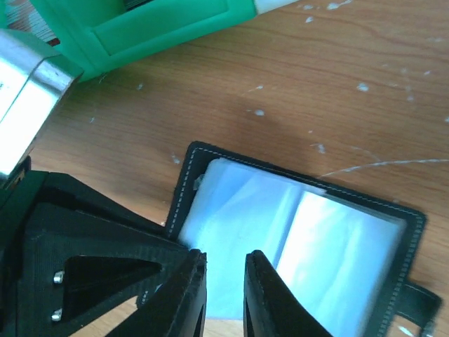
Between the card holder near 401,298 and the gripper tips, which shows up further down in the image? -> The card holder near 401,298 is further down in the image.
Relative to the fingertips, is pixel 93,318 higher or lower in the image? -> Pixel 93,318 is lower in the image.
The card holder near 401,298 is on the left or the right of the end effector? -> The answer is right.
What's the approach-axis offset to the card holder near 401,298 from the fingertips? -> 0.038 m or so.
